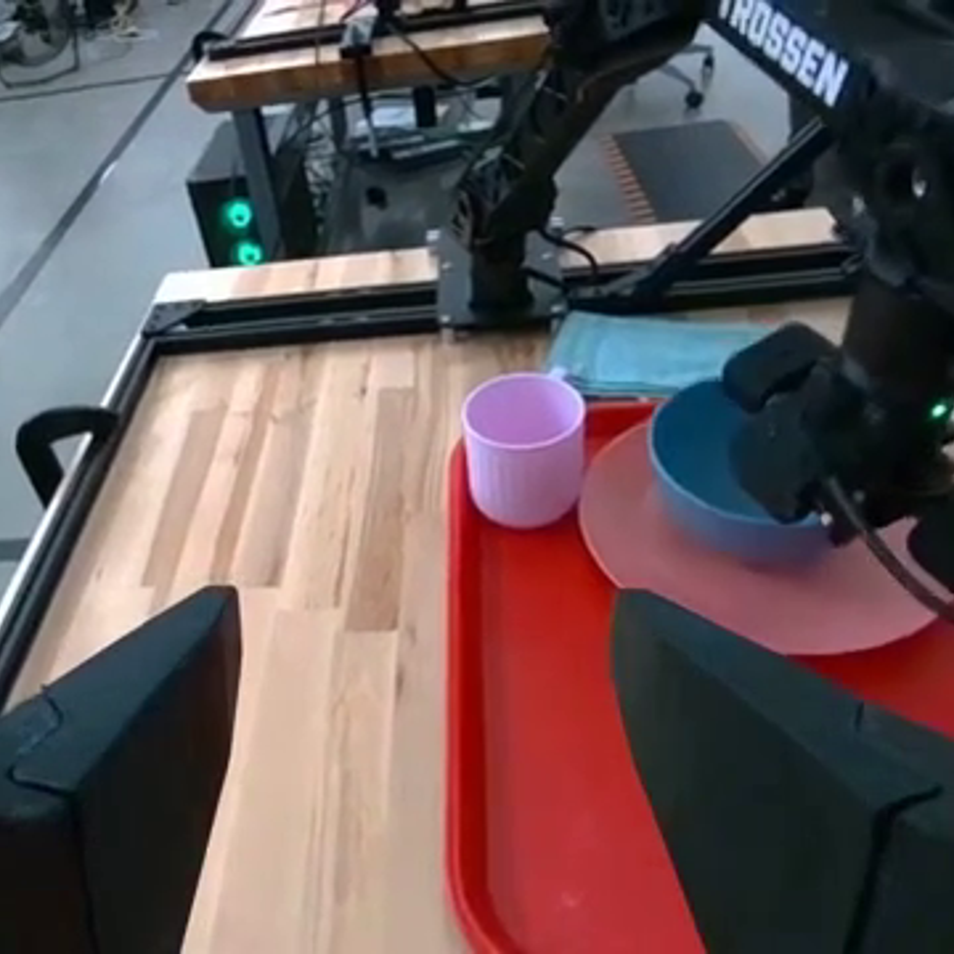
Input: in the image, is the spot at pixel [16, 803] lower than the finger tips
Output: Yes.
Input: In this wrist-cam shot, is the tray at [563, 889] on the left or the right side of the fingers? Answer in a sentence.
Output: In this image, the tray at [563, 889] sits on the gripper's right.
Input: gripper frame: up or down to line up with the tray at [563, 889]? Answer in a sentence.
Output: For pointing at the tray at [563, 889], the required vertical shift in the tool frame is down.
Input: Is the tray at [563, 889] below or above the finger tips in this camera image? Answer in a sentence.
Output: In the camera image, the tray at [563, 889] is below the finger tips.
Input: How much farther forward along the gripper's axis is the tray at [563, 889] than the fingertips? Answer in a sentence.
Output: For the fingertips to be even with the tray at [563, 889], the arm must advance 260 millimetres.
